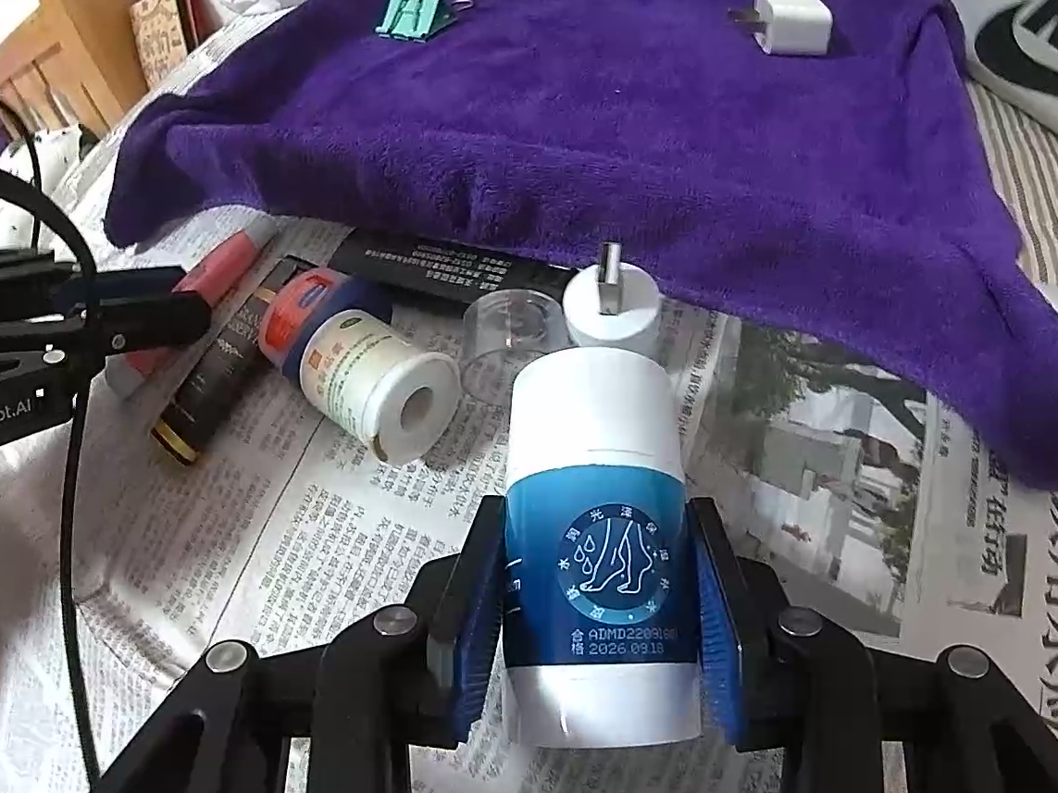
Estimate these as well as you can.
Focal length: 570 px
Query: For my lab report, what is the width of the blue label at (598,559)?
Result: 0.032 m.
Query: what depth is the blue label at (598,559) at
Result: 0.087 m.
